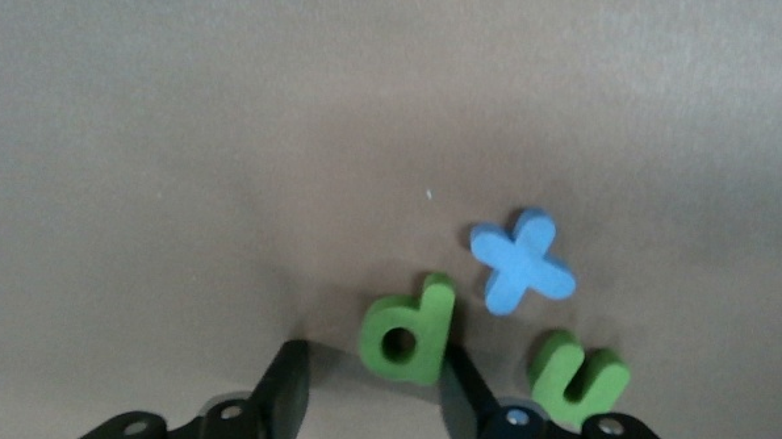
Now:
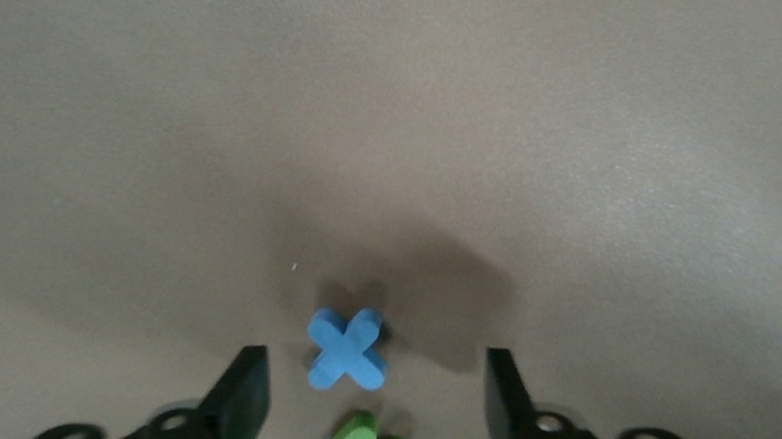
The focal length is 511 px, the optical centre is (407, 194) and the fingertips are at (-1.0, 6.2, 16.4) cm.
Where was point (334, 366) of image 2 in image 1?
[513, 283]
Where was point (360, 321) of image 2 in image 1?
[530, 221]
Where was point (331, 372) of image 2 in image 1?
[512, 291]
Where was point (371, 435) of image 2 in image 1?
[577, 352]
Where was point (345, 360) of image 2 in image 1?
[524, 273]
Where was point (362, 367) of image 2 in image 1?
[545, 275]
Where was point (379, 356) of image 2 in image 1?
[561, 256]
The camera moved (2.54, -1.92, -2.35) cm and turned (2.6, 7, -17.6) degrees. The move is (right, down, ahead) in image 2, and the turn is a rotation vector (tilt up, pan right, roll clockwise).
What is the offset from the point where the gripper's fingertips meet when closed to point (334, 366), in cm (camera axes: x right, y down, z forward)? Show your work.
In image 1: (513, 283)
Lens distortion: small
Corrected for the turn = (513, 283) rotated by (-2.6, -7, 17.6) degrees = (416, 324)
Disparity in x = 416 - 334 = 82 px
Pixels from centre = 416 - 407 = 9 px
Depth = (focal length * move right - pixels from centre * move ahead) / disparity = (511 * 2.54 - 9 * (-2.35)) / 82 = (1297.94 - (-21.15)) / 82 = 1319.09 / 82 = 16.1 cm
Right of the camera = (x - centre x) * depth / focal length = (334 - 407) * 16.1 / 511 = -2.3 cm
Down from the camera = (y - centre y) * depth / focal length = (366 - 194) * 16.1 / 511 = 5.4 cm
Offset = (right, down, depth) - fingertips = (-2.3, 5.4, 16.1) - (-1.0, 6.2, 16.4) = (-1.3, -0.8, -0.3) cm
Would the fingertips close on that exact spot? yes
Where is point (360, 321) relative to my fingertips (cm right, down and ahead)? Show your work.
In image 1: (530, 221)
Lens distortion: small
Corrected for the turn = (530, 221) rotated by (-2.6, -7, 17.6) degrees = (450, 269)
Disparity in x = 450 - 360 = 90 px
Pixels from centre = 450 - 407 = 43 px
Depth = (focal length * move right - pixels from centre * move ahead) / disparity = (511 * 2.54 - 43 * (-2.35)) / 90 = (1297.94 - (-101.05)) / 90 = 1398.99 / 90 = 15.5 cm
Right of the camera = (x - centre x) * depth / focal length = (360 - 407) * 15.5 / 511 = -1.4 cm
Down from the camera = (y - centre y) * depth / focal length = (321 - 194) * 15.5 / 511 = 3.9 cm
Offset = (right, down, depth) - fingertips = (-1.4, 3.9, 15.5) - (-1.0, 6.2, 16.4) = (-0.4, -2.3, -0.9) cm
Would the fingertips close on that exact spot? no
